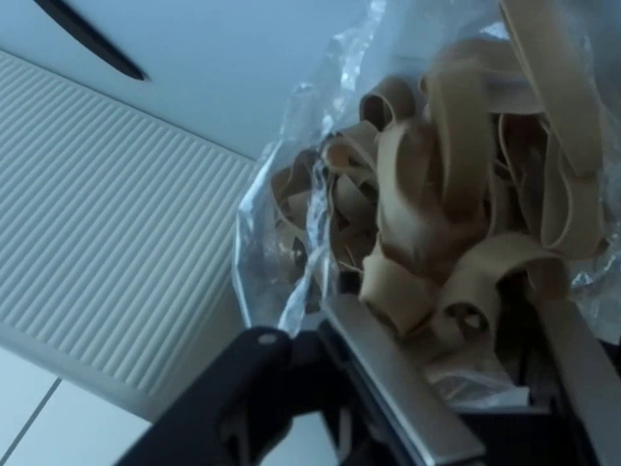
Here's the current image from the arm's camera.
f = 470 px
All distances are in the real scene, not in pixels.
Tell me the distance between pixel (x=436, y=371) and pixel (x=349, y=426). about 2.9 centimeters
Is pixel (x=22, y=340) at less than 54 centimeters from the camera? yes
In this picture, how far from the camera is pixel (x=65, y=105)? about 32.2 centimeters
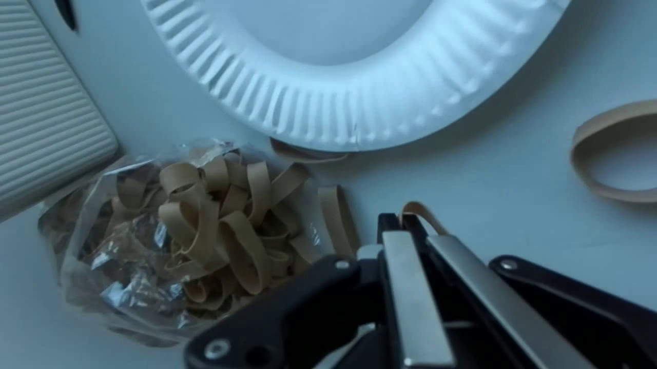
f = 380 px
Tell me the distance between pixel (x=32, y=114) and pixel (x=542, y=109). about 34.9 centimeters
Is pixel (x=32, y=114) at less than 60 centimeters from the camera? yes
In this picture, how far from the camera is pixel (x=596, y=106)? about 14.3 centimeters
